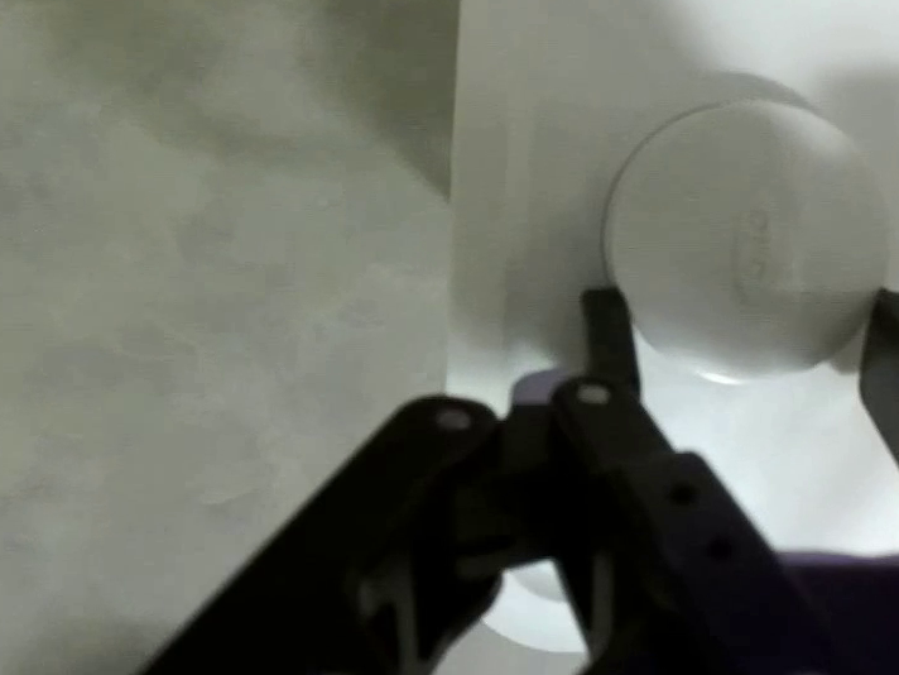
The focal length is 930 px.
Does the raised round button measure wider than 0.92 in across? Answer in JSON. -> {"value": true}
